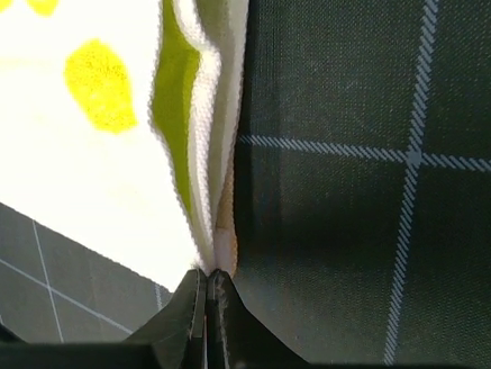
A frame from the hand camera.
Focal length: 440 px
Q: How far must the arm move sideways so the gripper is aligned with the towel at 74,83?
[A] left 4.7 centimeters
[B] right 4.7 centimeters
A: A
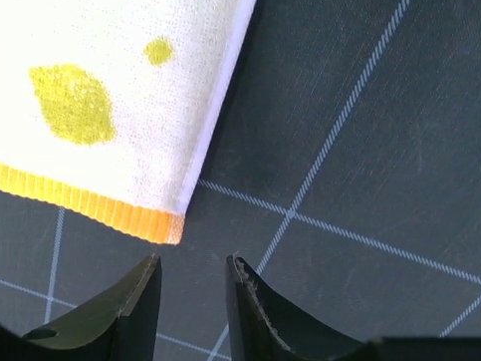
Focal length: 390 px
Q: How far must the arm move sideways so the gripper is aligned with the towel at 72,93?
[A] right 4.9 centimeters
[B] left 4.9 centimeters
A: B
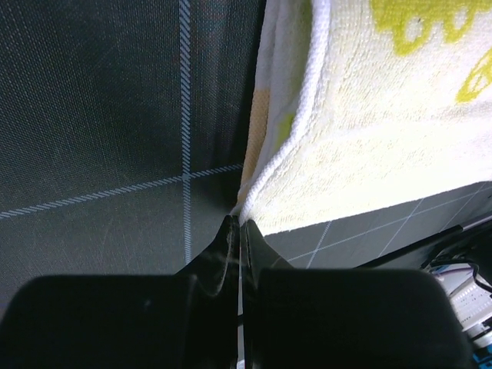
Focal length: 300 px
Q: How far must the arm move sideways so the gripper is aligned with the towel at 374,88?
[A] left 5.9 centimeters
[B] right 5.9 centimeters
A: B
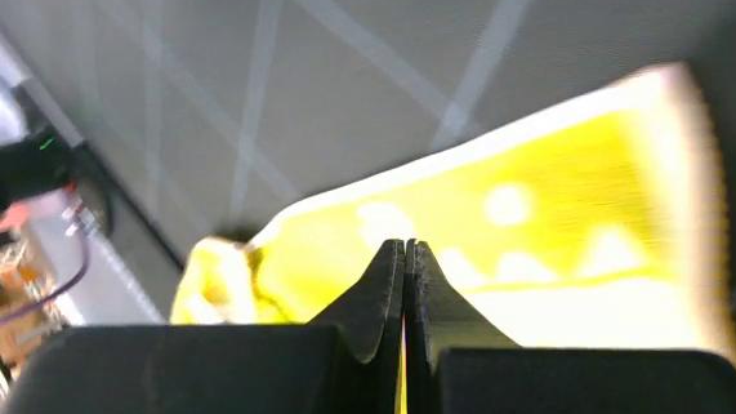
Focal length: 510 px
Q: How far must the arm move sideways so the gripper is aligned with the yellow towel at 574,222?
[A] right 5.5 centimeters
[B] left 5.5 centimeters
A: A
